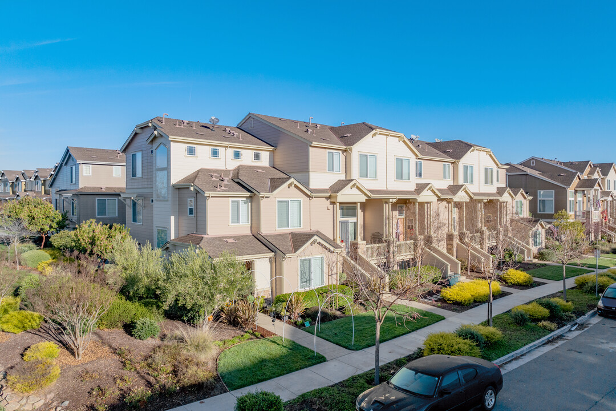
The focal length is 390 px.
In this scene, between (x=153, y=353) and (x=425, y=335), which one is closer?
(x=153, y=353)

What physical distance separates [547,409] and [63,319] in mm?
14688

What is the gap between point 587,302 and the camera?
21.0 m

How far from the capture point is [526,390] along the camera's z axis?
11.2m

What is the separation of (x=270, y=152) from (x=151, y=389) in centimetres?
1782

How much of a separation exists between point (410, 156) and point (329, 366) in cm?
2012

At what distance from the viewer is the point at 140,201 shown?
25.8 meters

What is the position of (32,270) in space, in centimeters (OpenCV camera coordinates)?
(-1753, 416, 2453)

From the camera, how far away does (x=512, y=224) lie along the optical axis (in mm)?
36000

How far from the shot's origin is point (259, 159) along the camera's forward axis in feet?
84.2

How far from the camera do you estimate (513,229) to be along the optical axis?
34.5 m

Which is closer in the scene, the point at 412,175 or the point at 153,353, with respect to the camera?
the point at 153,353

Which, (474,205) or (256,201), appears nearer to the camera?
(256,201)

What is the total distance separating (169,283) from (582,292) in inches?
929

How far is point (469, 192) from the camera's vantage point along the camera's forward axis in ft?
107

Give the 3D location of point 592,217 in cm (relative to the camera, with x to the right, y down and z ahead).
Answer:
(3345, 138, 4531)

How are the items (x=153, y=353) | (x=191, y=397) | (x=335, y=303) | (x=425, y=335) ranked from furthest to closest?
(x=335, y=303) → (x=425, y=335) → (x=153, y=353) → (x=191, y=397)

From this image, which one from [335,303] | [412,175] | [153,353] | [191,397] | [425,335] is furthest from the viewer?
[412,175]

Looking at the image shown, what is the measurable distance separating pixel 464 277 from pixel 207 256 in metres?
18.9

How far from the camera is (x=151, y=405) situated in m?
10.1

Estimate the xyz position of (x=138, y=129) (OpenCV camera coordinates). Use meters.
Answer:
(-11.14, -5.00, 25.30)

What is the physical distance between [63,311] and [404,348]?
39.1 ft

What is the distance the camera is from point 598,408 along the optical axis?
1020 cm
